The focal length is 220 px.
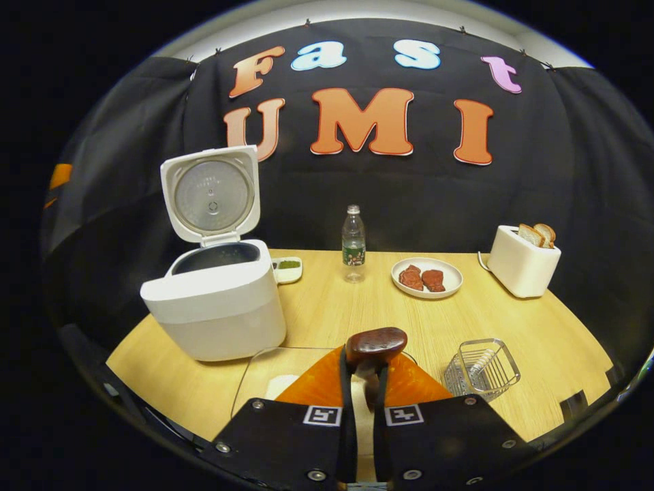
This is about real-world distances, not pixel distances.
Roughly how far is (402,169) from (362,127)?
230 millimetres

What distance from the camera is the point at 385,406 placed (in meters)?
0.063

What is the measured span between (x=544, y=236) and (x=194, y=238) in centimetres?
91.3

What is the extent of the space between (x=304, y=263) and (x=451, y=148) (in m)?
0.698

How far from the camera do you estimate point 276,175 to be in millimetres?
827

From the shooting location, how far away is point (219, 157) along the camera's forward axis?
0.401 meters

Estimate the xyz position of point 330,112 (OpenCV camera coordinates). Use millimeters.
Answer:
(-11, -559, 670)

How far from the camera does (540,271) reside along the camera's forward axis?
326 mm

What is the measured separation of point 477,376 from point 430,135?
0.804 m

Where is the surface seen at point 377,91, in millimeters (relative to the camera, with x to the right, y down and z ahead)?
(151, -644, 591)

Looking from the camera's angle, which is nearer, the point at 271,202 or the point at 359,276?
the point at 359,276

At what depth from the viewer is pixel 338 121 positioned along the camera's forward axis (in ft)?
2.224

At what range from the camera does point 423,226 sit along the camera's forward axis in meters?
0.759

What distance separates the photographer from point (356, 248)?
21.41 inches

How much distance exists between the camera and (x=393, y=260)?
27.24 inches

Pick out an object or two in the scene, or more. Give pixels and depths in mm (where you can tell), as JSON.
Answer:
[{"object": "clear container", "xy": [262, 367]}, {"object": "wooden spoon", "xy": [375, 344], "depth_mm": 99}, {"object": "wooden table", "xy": [522, 327], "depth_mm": 284}, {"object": "wire chopstick holder", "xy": [482, 367]}, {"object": "white rice cooker", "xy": [214, 306], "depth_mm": 251}, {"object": "water bottle", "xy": [352, 241]}]

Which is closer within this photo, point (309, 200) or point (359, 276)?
point (359, 276)

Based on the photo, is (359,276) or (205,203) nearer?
(205,203)
